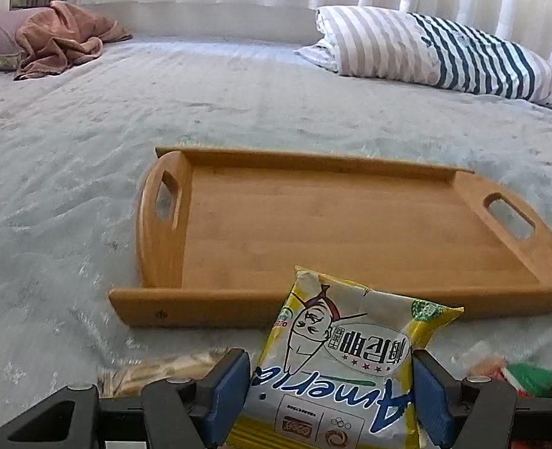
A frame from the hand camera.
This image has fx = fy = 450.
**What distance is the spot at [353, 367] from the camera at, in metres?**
0.145 metres

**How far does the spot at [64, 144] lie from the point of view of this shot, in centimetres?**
51.3 centimetres

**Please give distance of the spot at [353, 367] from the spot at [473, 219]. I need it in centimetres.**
34.5 centimetres

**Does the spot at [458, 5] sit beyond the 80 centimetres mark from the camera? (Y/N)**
Y

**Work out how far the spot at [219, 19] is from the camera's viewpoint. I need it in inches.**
63.2 inches

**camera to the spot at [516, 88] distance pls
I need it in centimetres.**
129.0 centimetres

